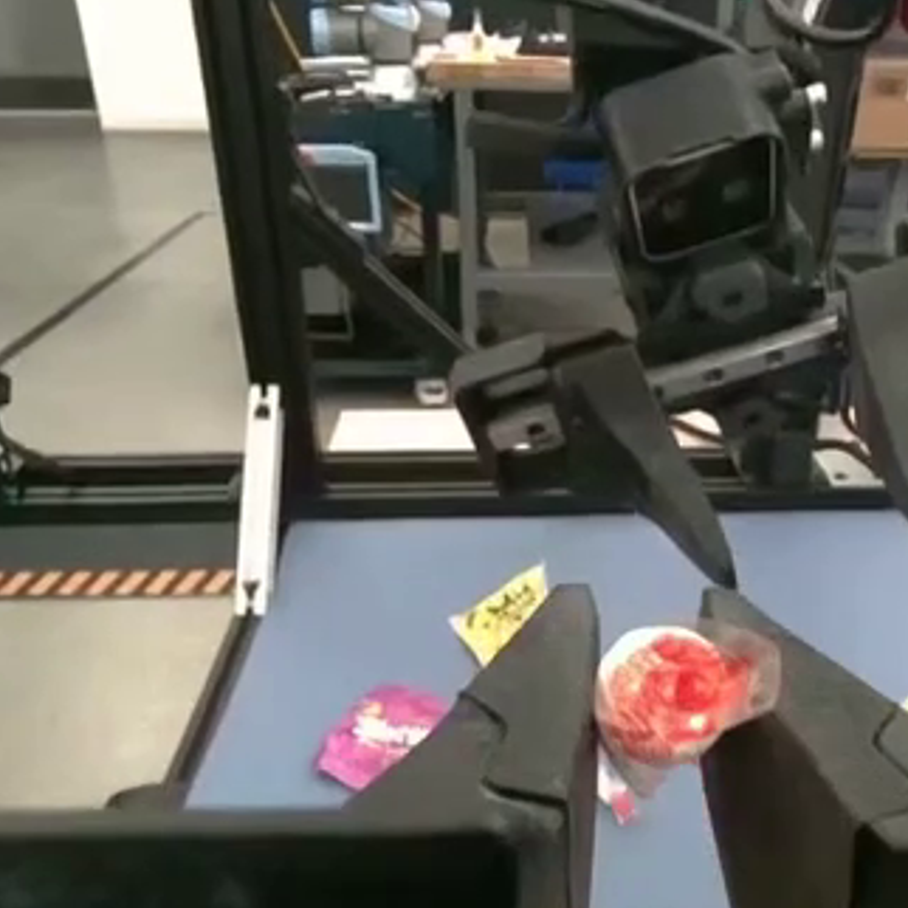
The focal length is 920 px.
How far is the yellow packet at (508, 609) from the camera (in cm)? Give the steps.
Real span ≈ 6.0 cm
Edges: (465, 644), (545, 582)
Apparent span = √((545 - 465)² + (644 - 582)²) = 101 px
Depth = focal length · real span / apparent span = 920 · 6.0 / 101 = 54.7 cm
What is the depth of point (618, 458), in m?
0.277
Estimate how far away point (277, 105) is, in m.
0.537
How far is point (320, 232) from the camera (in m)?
0.570
